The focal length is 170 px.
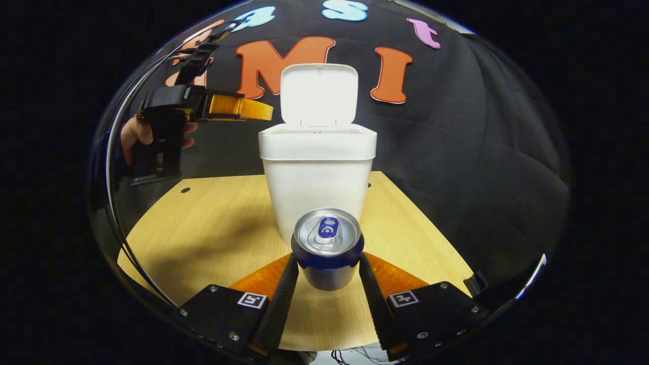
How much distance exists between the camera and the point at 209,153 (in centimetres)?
58.7

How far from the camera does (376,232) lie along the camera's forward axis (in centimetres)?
37.2

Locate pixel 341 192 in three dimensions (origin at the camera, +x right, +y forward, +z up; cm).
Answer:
(2.4, 25.5, -0.8)

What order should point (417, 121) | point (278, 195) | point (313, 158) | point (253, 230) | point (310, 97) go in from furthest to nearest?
point (417, 121) → point (253, 230) → point (310, 97) → point (278, 195) → point (313, 158)

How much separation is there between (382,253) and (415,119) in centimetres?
59.5

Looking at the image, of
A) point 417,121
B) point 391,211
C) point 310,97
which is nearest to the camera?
point 310,97

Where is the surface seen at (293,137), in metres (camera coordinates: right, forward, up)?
(-0.042, 0.200, 0.075)

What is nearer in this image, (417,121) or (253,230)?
(253,230)

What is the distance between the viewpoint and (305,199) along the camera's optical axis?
0.26 m

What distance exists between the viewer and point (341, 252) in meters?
0.11

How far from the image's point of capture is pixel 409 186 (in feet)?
2.39

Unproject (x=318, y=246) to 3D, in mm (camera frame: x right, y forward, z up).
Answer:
(-6, 110, -48)

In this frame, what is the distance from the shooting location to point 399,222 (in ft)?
1.33

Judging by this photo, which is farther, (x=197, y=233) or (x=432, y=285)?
(x=197, y=233)

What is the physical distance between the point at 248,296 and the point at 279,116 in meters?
0.59

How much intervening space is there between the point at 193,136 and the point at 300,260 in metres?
0.77

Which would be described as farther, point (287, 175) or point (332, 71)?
point (332, 71)

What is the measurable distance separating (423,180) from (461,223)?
348mm

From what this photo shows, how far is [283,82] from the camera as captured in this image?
30.0 cm

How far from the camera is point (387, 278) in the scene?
0.09 meters

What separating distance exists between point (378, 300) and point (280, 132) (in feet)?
1.15

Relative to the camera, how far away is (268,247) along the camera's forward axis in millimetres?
326

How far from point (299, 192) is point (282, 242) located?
174mm
